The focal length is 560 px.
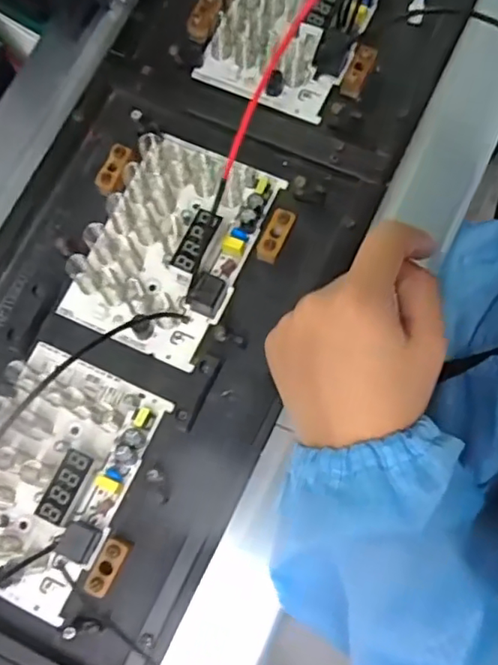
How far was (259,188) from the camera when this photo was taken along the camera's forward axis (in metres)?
0.363

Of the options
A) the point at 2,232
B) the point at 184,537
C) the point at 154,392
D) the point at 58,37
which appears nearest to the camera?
the point at 184,537

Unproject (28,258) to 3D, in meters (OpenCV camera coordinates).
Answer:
(-0.136, -0.041, 0.352)

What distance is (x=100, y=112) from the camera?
0.389 meters

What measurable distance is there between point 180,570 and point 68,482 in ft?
0.252

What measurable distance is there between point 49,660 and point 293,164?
0.321m

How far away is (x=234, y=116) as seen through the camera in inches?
15.00

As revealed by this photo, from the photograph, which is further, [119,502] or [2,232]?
[2,232]

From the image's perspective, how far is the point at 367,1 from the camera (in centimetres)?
42.4

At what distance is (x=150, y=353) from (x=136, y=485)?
0.079m

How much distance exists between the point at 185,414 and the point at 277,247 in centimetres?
11.4

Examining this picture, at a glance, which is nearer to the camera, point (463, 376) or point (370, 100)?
point (370, 100)

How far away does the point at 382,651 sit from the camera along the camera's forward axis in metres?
0.256

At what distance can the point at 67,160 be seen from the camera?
38.0 centimetres

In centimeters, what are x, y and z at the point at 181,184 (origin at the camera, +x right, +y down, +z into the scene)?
(-4.3, -8.8, 37.5)

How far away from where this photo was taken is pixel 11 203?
36.6cm

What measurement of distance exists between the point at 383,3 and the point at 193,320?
25.6cm

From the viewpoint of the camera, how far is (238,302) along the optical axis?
34.7cm

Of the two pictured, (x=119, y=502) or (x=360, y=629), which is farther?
(x=119, y=502)

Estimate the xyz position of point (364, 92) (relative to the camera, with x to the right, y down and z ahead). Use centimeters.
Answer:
(7.2, -14.7, 39.4)

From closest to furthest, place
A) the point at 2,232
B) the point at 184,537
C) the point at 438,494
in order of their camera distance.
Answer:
the point at 438,494 < the point at 184,537 < the point at 2,232

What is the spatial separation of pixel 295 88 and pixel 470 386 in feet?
0.810

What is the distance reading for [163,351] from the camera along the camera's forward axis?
13.14 inches
